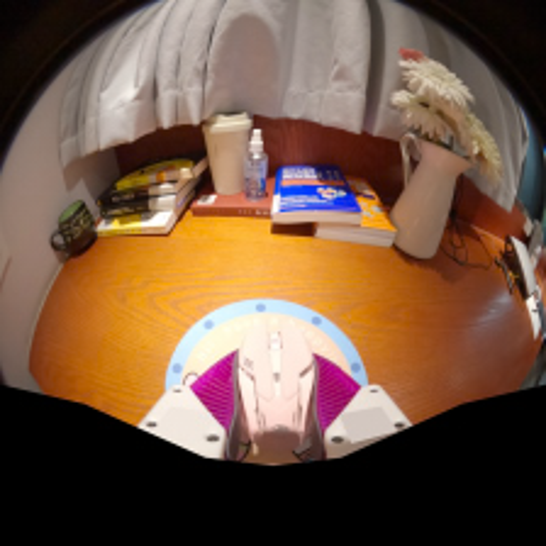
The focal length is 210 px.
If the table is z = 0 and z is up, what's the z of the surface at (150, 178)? 3 in
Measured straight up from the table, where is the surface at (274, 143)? 4 in
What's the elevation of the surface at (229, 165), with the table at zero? 4 in
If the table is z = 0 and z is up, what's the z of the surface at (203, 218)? 0 in
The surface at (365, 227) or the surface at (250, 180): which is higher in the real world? the surface at (250, 180)
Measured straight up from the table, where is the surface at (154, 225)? 1 in
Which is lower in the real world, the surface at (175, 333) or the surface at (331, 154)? the surface at (175, 333)
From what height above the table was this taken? 9 in
